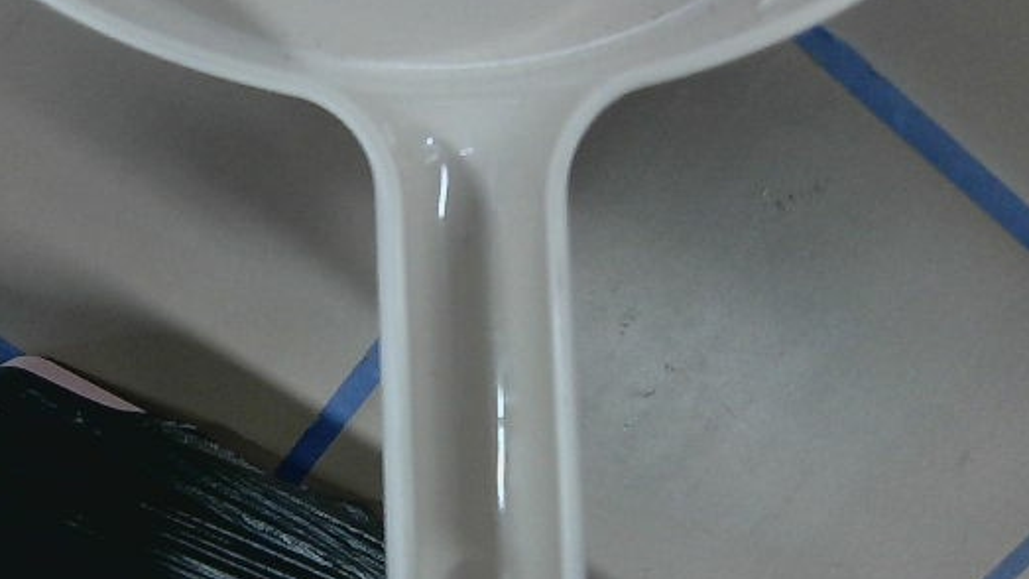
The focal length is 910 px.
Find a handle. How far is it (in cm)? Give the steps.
Location: (484, 509)
Endpoints: (386, 462), (575, 457)
Apparent size = √((575 - 386)² + (462 - 457)²) = 189 px
Actual size ≈ 3.0 cm
Depth = focal length · actual size / apparent size = 910 · 3.0 / 189 = 14.4 cm
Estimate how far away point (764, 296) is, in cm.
30.3
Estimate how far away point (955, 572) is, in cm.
33.6
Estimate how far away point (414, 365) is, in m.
0.15
